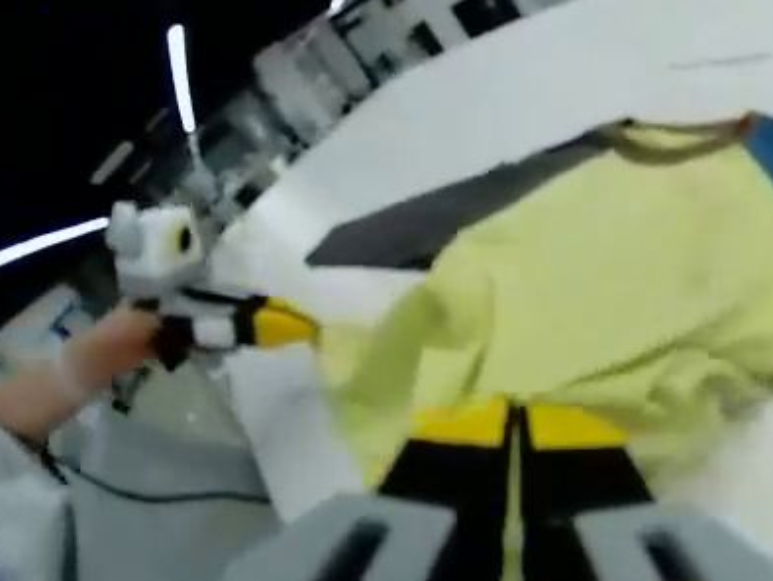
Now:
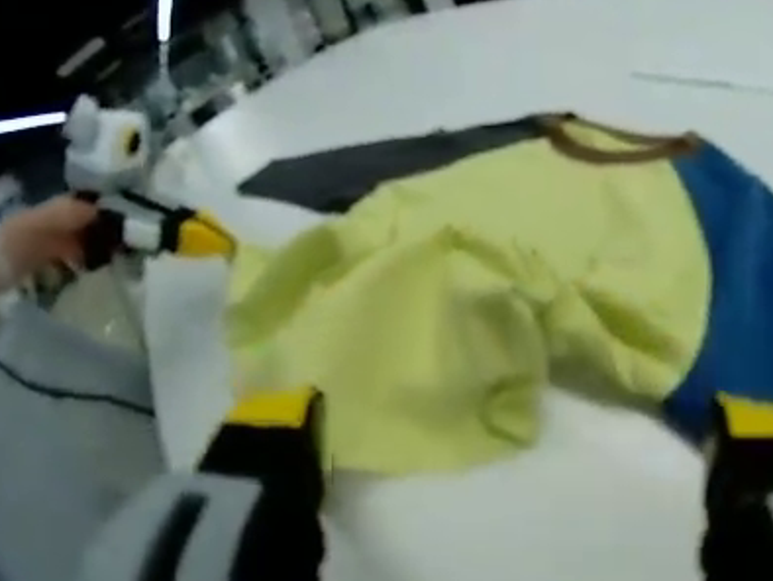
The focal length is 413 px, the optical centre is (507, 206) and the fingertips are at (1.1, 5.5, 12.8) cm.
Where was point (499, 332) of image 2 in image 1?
[631, 356]
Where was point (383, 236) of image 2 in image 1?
[481, 285]
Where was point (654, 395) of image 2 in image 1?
out of view
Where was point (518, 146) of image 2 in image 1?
[588, 163]
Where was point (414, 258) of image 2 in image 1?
[518, 301]
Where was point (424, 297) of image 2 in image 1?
[540, 338]
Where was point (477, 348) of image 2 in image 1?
[614, 375]
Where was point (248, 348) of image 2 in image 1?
[363, 427]
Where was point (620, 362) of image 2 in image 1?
[757, 354]
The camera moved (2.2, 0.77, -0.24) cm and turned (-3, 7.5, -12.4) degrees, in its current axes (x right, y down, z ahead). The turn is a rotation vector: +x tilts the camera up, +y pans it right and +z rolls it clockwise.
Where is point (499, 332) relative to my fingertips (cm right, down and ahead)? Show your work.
Match in image 1: (631, 356)
Lens distortion: too large to triangulate
Depth: about 16.9 cm
Right of the camera: about -0.4 cm
Down from the camera: about 5.3 cm
Offset = (right, down, depth) - fingertips = (-0.4, 5.3, 16.9) - (1.1, 5.5, 12.8) = (-1.5, -0.2, 4.1) cm
Between the fingers? no
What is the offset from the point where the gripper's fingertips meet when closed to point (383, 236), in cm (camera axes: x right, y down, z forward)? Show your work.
Match in image 1: (481, 285)
Lens distortion: too large to triangulate
Depth: about 29.1 cm
Right of the camera: about -9.0 cm
Down from the camera: about 2.2 cm
Offset = (right, down, depth) - fingertips = (-9.0, 2.2, 29.1) - (1.1, 5.5, 12.8) = (-10.1, -3.3, 16.3) cm
Between the fingers? no
